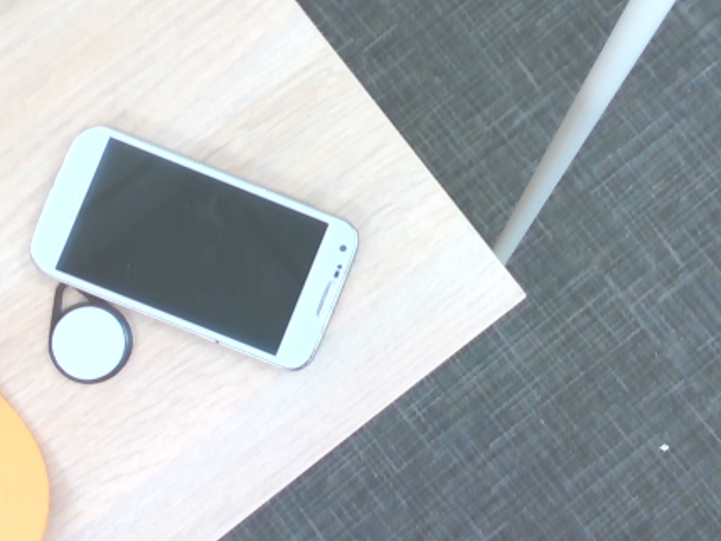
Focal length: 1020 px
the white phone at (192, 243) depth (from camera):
42.5 centimetres
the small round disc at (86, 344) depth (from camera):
43.3 centimetres
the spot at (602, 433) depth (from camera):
121.6 centimetres
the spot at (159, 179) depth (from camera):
42.5 centimetres
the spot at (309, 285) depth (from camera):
42.3 centimetres
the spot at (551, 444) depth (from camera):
121.8 centimetres
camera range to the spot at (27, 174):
43.5 centimetres
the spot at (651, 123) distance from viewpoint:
120.6 centimetres
